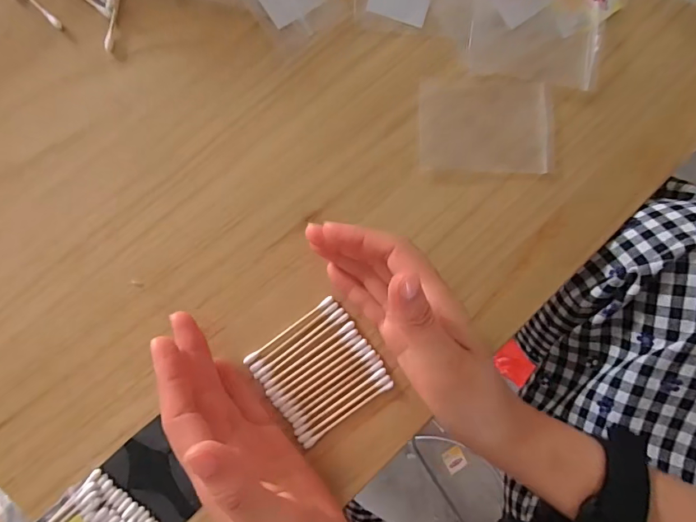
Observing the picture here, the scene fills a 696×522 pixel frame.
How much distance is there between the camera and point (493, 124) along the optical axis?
0.983ft

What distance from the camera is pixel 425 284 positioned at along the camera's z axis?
0.222 metres

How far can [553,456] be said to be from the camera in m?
0.221

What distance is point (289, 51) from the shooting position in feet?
0.949

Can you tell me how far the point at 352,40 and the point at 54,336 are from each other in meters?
0.271

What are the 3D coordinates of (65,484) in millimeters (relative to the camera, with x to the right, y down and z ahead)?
(-168, 134, 252)

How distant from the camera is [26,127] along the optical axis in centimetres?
26.1

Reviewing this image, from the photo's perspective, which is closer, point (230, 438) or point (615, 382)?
point (230, 438)

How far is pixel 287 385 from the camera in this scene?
0.881 ft

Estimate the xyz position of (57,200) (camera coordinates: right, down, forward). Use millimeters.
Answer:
(-180, -38, 262)

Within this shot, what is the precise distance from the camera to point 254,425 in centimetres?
24.8

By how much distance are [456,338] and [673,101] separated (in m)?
0.269

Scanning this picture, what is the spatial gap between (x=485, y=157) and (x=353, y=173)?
0.310 feet

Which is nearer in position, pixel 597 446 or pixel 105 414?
pixel 597 446

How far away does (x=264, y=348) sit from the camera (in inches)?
10.57

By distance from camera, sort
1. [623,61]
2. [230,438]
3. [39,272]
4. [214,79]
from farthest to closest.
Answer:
[623,61] > [214,79] > [39,272] > [230,438]

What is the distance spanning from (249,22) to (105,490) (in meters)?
0.308

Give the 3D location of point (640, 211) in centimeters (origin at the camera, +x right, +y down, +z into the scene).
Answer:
(21.3, -3.6, 30.7)

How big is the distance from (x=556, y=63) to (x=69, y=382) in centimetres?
39.2

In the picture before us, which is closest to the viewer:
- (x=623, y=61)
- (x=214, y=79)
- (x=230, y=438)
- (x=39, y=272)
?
(x=230, y=438)

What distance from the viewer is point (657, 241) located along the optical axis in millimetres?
286

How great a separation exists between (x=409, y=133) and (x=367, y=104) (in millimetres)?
36
